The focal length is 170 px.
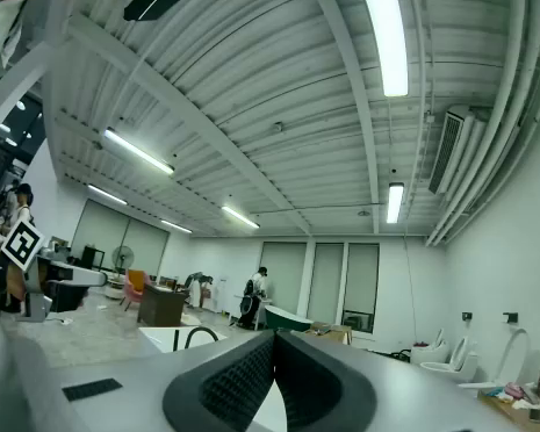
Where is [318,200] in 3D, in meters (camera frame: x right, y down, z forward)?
(0.962, -0.323, 3.424)

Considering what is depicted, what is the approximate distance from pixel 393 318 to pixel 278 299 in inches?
119.98

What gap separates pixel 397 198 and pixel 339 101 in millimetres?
1545

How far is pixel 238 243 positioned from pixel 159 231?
9.876 ft

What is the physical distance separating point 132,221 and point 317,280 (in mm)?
6212

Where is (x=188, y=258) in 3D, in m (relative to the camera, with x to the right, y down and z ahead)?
(-3.152, 1.566, 6.308)

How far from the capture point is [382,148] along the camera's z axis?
1951 millimetres

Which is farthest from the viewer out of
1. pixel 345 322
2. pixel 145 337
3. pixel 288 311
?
pixel 288 311

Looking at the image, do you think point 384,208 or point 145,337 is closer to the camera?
point 145,337

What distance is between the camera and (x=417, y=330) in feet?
8.423

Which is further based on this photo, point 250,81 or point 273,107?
point 273,107

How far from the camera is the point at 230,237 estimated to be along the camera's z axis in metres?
6.116

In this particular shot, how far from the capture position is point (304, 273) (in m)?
4.561

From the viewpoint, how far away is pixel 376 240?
3990 mm

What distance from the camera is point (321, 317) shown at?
391.2cm

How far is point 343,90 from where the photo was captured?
1482 millimetres

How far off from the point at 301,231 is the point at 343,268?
60.56 inches

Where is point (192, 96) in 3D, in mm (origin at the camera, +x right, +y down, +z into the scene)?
(-900, -1410, 1820)

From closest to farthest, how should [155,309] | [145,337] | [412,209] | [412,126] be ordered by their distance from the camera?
[145,337]
[412,126]
[155,309]
[412,209]

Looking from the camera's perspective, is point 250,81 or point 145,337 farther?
point 250,81

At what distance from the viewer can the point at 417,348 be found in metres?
2.001

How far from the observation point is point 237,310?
15.557 feet

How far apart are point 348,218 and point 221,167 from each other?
2.927 meters
